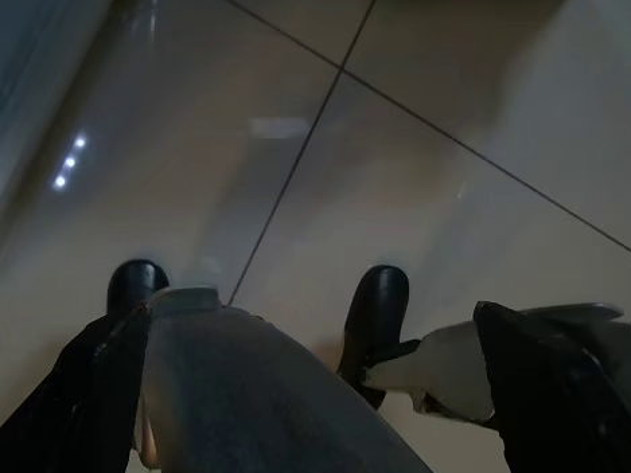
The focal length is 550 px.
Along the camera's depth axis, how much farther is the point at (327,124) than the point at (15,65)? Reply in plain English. 10.0 inches more distance.
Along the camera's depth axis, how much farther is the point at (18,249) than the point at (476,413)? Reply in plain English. 6.3 inches more distance.
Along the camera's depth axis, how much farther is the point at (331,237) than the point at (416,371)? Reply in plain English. 7.0 inches more distance.
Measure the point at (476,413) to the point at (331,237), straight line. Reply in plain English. It's about 12.3 inches.
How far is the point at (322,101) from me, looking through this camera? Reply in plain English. Roughly 25.6 inches from the viewpoint.
